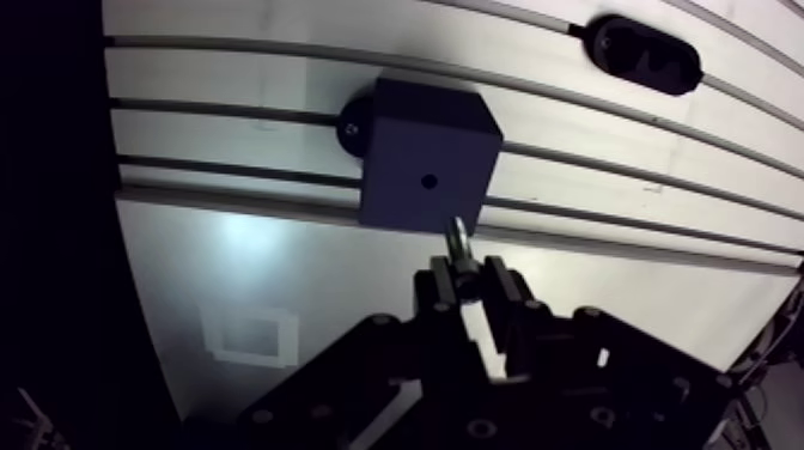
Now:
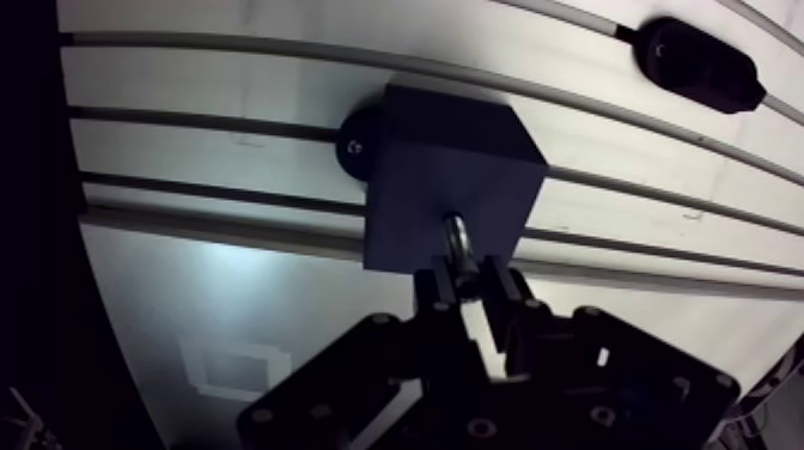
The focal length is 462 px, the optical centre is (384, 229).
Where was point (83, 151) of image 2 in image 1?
[121, 137]
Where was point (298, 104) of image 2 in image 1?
[305, 95]
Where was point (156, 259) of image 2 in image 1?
[182, 229]
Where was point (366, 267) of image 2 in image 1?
[362, 223]
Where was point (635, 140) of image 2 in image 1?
[592, 121]
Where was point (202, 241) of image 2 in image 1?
[222, 212]
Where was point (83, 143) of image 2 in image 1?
[121, 129]
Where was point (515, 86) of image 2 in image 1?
[484, 77]
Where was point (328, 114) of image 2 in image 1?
[330, 103]
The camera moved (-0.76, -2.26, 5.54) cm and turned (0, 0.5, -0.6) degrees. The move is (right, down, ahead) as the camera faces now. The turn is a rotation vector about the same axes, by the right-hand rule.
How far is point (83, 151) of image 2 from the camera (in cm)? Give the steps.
Match in image 1: (121, 137)
Lens distortion: too large to triangulate
Depth ≈ 25.9 cm
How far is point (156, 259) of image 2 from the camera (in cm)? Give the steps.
Match in image 1: (182, 229)
Lens distortion: too large to triangulate
Depth ≈ 30.1 cm
